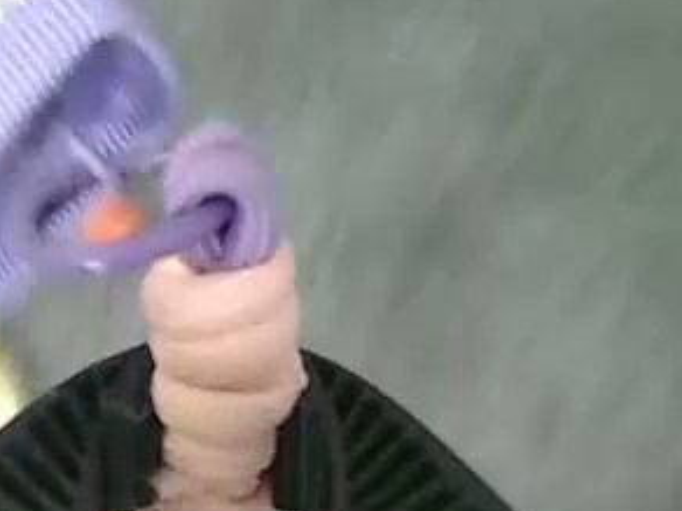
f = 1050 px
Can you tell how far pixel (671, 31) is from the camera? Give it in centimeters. The camera is 25.7 cm from pixel (671, 31).
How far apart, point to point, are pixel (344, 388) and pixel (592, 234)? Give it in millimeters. 147 mm or so.
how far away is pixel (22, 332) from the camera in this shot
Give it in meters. Roughly 0.250 m from the viewpoint.
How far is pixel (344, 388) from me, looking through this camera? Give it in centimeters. About 12.8 cm.
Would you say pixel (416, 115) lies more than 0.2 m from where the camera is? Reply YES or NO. YES
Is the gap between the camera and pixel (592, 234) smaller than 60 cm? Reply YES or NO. YES
